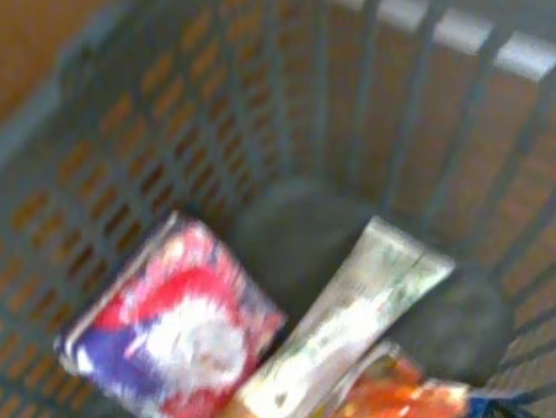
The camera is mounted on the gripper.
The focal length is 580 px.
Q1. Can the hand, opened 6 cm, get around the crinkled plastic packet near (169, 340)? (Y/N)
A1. N

